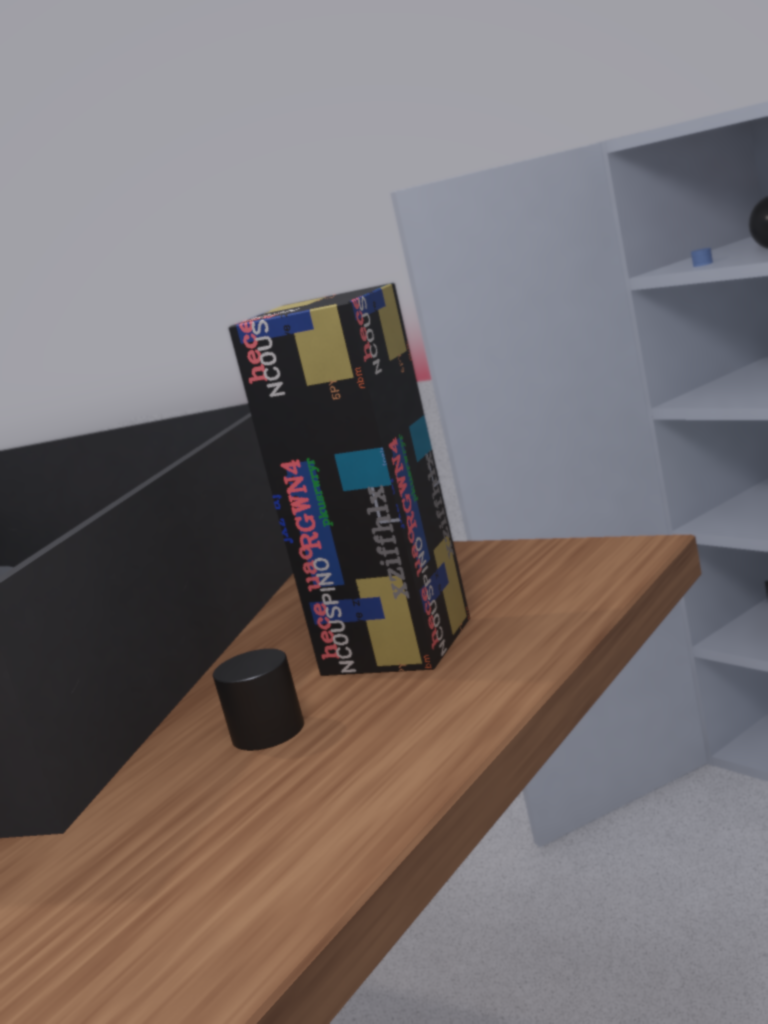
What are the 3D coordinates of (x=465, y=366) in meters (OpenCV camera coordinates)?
(0.102, -0.182, 1.434)

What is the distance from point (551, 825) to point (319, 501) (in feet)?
3.66

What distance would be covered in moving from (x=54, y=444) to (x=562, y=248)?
2.584 feet

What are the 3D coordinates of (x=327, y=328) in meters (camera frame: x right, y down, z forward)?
(-0.028, -0.091, 0.571)

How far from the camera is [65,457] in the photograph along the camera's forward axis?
0.92 m

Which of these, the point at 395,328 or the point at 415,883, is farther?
the point at 395,328

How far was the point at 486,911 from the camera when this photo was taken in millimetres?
1484

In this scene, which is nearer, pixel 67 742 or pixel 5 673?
pixel 5 673

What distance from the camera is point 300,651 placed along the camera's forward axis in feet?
2.25

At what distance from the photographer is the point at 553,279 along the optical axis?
1469mm

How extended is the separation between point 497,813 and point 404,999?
956 mm

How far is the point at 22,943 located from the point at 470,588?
14.05 inches

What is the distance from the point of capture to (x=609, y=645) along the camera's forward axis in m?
0.61

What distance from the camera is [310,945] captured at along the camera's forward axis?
1.337 feet

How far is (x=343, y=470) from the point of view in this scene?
594 mm

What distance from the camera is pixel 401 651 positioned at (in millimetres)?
618

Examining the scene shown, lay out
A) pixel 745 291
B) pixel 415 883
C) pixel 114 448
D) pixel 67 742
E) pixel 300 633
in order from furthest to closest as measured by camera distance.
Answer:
pixel 745 291 → pixel 114 448 → pixel 300 633 → pixel 67 742 → pixel 415 883
